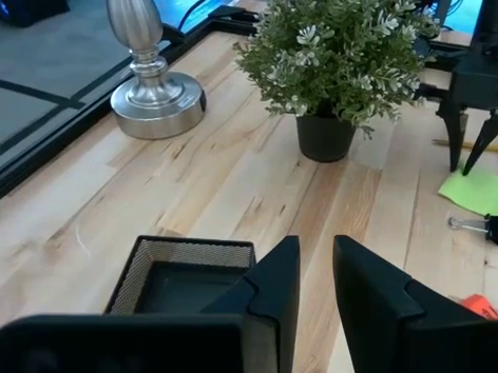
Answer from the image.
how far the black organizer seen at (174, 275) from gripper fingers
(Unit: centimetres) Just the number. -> 24.6
